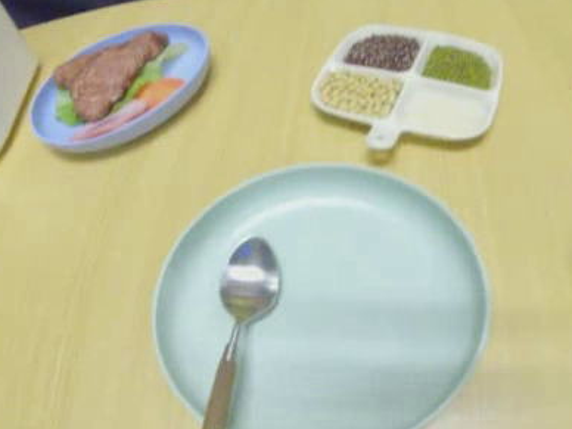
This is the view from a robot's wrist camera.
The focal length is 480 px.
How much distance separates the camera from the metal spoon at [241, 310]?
Approximately 292mm.
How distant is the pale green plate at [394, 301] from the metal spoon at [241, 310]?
Approximately 96mm.
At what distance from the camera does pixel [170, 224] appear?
Approximately 362mm.
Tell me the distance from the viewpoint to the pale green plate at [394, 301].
Approximately 285mm.
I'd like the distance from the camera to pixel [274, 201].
Approximately 341mm.
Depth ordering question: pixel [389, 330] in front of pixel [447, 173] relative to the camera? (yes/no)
Yes.
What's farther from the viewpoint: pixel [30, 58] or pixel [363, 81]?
Pixel [30, 58].
